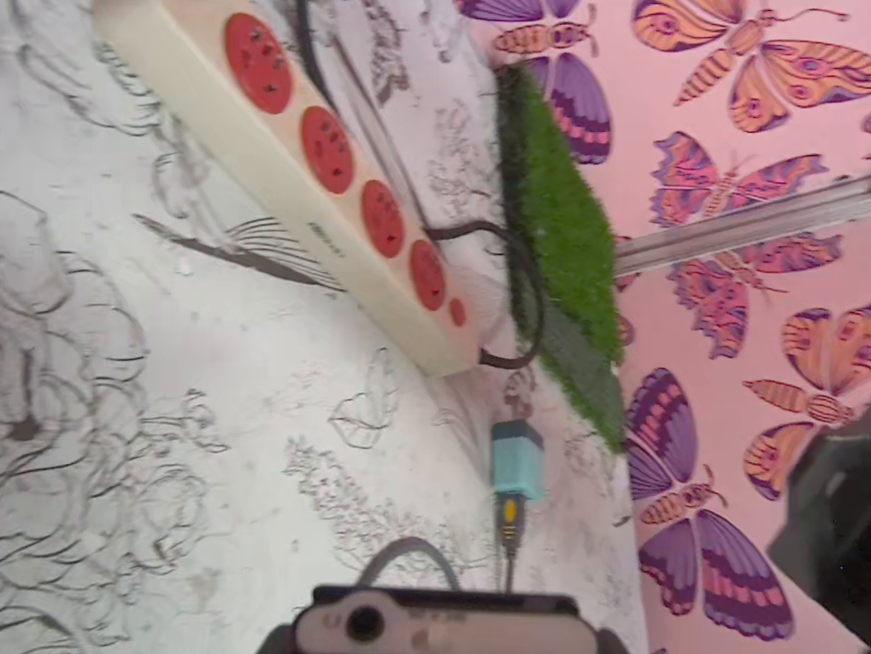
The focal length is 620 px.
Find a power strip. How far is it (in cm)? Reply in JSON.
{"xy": [195, 41], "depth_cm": 21.6}
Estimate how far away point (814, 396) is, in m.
0.760
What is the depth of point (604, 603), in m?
0.603
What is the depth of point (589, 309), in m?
0.672
